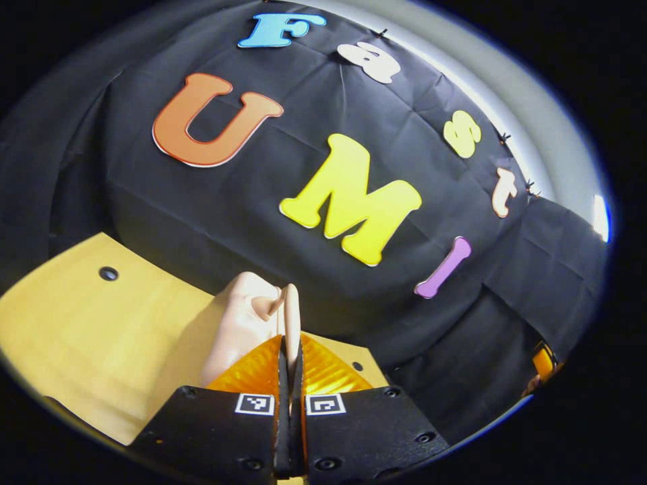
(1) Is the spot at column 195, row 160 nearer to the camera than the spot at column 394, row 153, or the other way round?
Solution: Looks like the spot at column 195, row 160.
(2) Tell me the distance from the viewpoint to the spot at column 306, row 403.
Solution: Its depth is about 0.058 metres.
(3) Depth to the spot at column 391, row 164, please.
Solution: It's about 0.522 metres away.
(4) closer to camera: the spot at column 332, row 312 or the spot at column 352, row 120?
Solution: The spot at column 352, row 120, by the look of it.
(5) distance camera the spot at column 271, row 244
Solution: Somewhere near 0.517 metres.
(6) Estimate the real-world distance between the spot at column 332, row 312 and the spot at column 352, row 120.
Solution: Approximately 0.642 metres.
